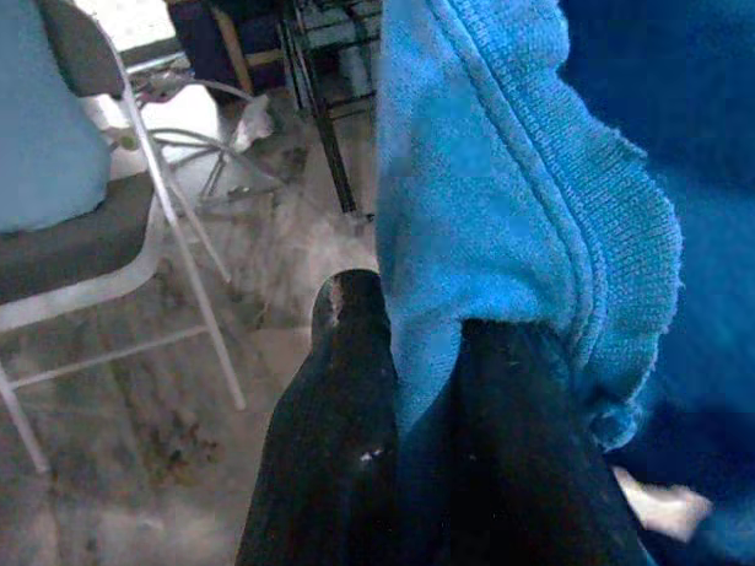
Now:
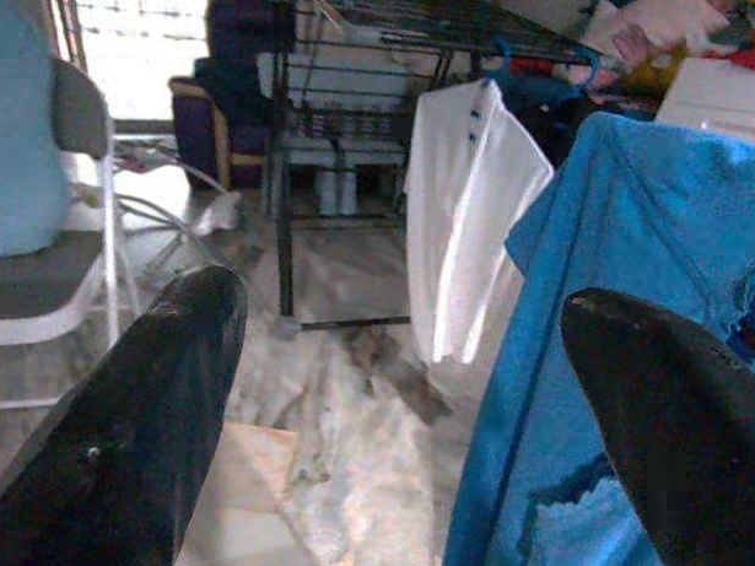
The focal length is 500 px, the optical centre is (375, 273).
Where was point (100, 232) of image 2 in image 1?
[146, 172]
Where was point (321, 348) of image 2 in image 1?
hidden
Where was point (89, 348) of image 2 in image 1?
[173, 284]
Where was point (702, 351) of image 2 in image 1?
on the gripper
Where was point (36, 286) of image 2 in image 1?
[108, 241]
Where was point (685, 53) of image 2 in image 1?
out of view
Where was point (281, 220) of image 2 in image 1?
[317, 113]
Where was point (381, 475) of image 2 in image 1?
hidden
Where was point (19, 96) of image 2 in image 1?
[18, 49]
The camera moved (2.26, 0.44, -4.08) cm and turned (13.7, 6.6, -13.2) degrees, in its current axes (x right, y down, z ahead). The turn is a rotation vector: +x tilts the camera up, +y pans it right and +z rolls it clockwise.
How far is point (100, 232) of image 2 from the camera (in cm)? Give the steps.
Same point in image 1: (146, 172)
Lens distortion: small
Without the rotation = (146, 172) rotated by (-13.7, -6.6, 13.2) degrees = (98, 232)
Disparity in x = 98 - 100 = -2 px, too small to triangulate
Depth by eye ≈ 98.0 cm
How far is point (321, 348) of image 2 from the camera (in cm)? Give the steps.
Same point in image 1: hidden, so can't triangulate
Depth by eye ≈ 134.3 cm
